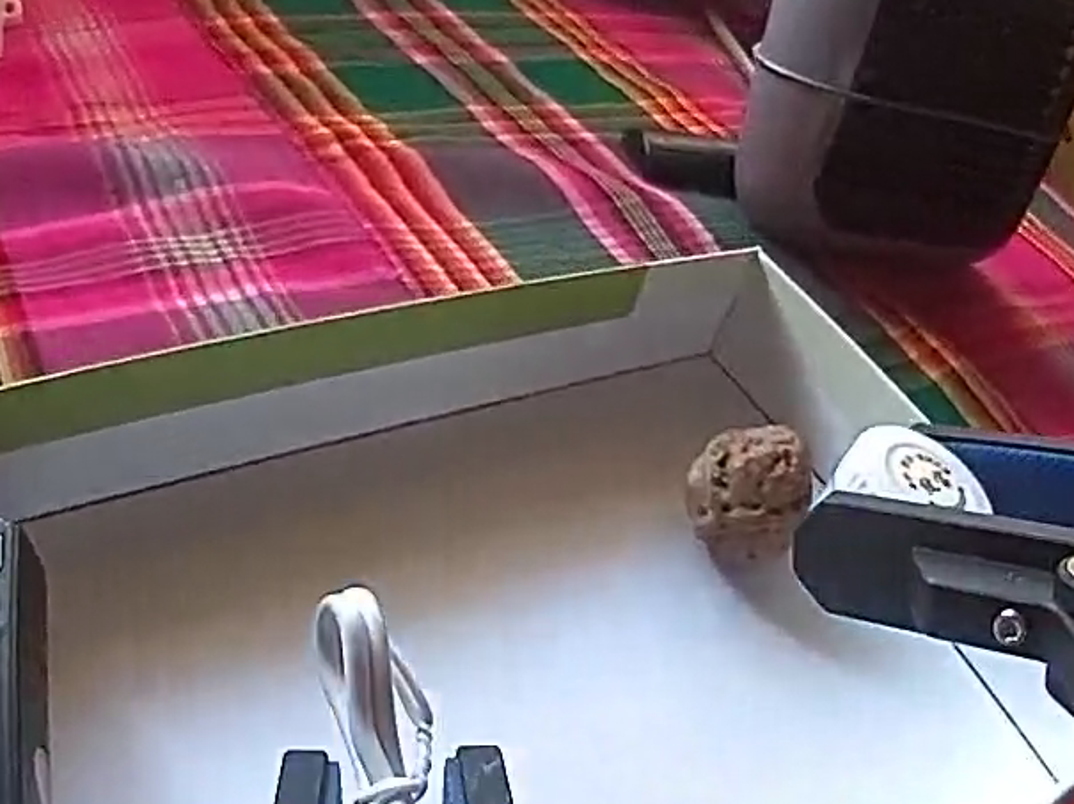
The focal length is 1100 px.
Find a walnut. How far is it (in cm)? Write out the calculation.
Position in the image: (746, 487)
Endpoints: (748, 428), (748, 547)
Size in pixels = 547 - 428 = 119 px
Real size: about 2.5 cm
Distance = focal length * real size / size in pixels = 1100 * 2.5 / 119 = 23.1 cm
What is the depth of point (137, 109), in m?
0.321
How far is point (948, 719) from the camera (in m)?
0.213
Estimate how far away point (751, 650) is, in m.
0.217
